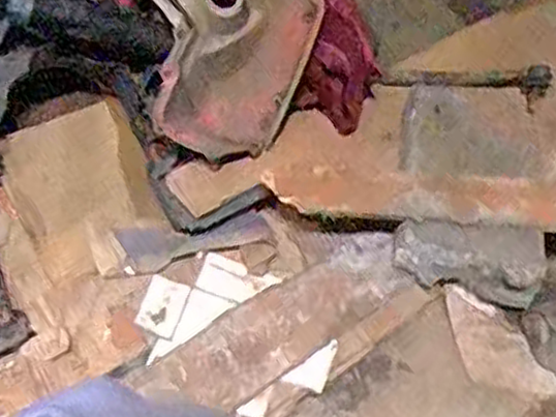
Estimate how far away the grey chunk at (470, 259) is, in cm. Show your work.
Edge pixels: (394, 251), (547, 271)
Real size ~ 17.3 cm
Apparent size = sqrt((547 - 394)**2 + (271 - 251)**2) = 154 px
Focal length ~ 760 px
Distance = focal length * real size / apparent size = 760 * 17.3 / 154 = 85.4 cm
